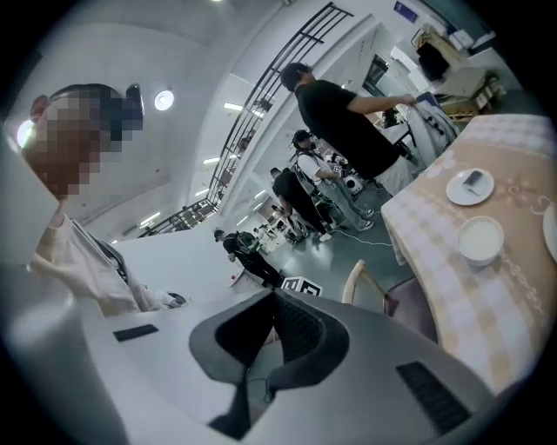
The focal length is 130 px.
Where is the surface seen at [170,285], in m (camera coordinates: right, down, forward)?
(-1.770, 1.035, 1.758)

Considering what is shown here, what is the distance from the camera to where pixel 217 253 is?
2634 millimetres

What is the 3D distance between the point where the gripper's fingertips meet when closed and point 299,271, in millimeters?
2377

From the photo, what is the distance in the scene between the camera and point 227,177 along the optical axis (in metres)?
4.31

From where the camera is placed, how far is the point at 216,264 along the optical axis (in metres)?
2.47

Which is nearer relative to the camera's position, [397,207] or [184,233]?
[397,207]

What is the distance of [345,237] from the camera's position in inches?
74.36

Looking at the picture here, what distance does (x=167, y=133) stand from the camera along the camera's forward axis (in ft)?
9.35

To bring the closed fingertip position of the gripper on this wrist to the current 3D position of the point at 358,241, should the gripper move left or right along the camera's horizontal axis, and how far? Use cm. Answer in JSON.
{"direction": "right", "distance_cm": 109.7}

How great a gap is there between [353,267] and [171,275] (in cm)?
278.6

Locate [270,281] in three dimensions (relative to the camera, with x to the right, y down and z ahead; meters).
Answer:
(-0.099, 1.113, 2.455)

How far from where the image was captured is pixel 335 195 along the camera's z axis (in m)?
1.52

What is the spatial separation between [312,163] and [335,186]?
39.5cm

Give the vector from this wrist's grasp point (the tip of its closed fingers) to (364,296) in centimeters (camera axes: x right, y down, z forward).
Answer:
(79.4, 59.1, 84.6)

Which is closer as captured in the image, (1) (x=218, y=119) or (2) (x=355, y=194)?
(2) (x=355, y=194)

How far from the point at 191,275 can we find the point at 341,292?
7.888 ft

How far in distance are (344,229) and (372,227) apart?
1.990ft

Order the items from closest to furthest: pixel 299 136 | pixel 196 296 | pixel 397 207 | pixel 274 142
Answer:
pixel 397 207
pixel 299 136
pixel 196 296
pixel 274 142

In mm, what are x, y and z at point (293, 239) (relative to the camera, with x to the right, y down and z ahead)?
(483, 403, 3433)

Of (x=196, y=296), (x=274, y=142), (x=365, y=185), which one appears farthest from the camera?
(x=274, y=142)

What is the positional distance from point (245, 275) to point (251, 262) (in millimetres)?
529

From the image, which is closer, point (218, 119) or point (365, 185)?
point (365, 185)

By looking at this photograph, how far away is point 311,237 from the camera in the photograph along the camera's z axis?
301.4 centimetres

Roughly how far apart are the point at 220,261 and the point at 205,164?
14.474 feet

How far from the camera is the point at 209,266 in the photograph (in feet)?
7.79

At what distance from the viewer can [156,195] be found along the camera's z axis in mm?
4231

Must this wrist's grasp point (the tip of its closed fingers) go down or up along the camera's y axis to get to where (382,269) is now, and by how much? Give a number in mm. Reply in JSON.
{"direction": "down", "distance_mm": 366}
